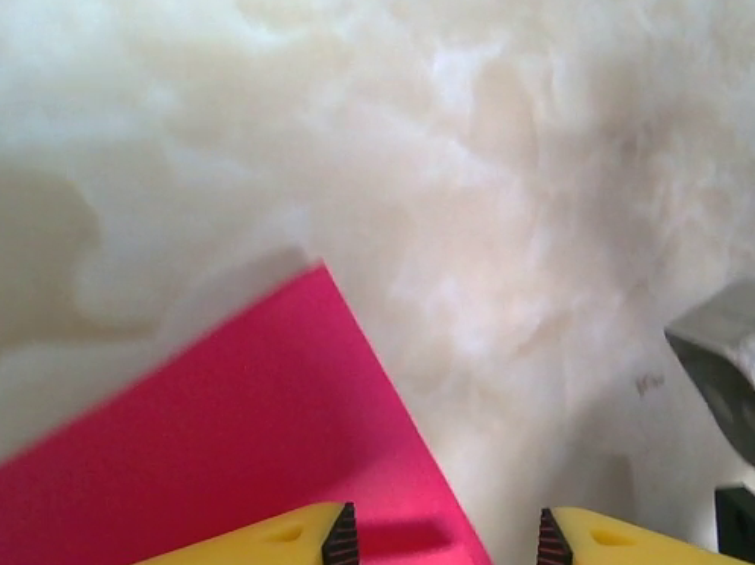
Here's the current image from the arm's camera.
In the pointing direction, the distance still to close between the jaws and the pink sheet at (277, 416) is 0.6 inches.
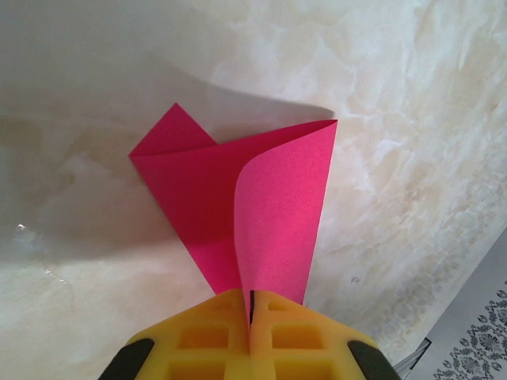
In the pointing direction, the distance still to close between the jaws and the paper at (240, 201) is 1.0 inches.
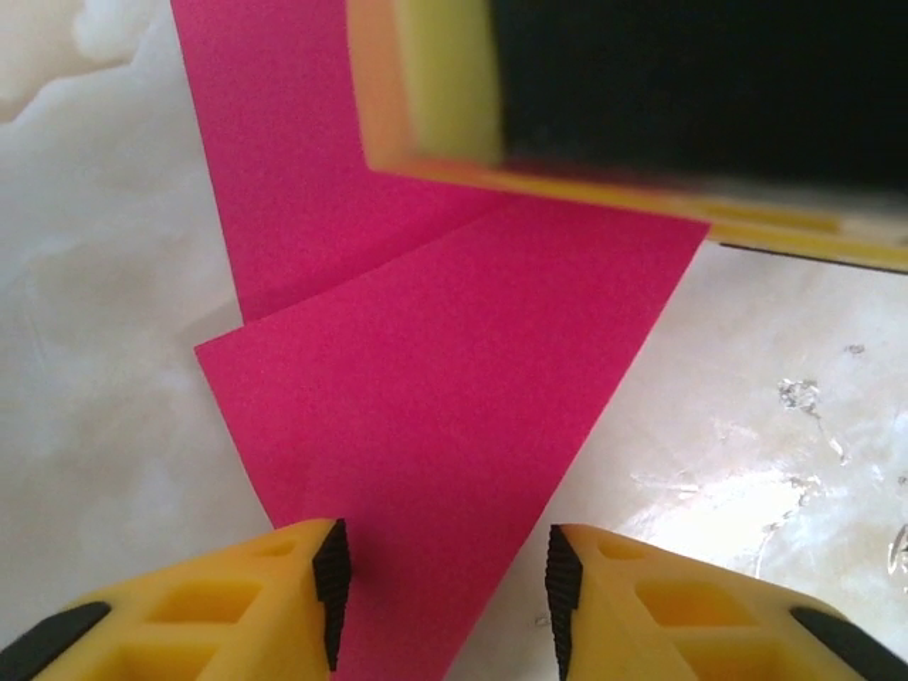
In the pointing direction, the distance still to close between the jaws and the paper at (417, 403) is 0.9 inches.
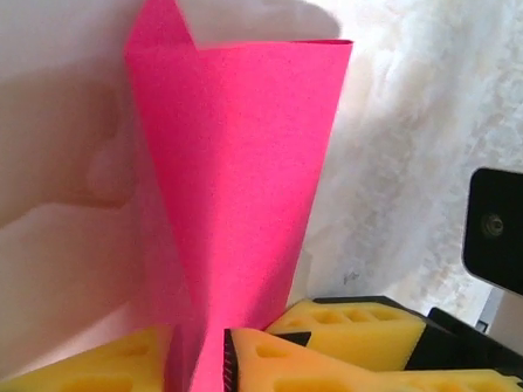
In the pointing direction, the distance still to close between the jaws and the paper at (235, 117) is 1.0 inches.
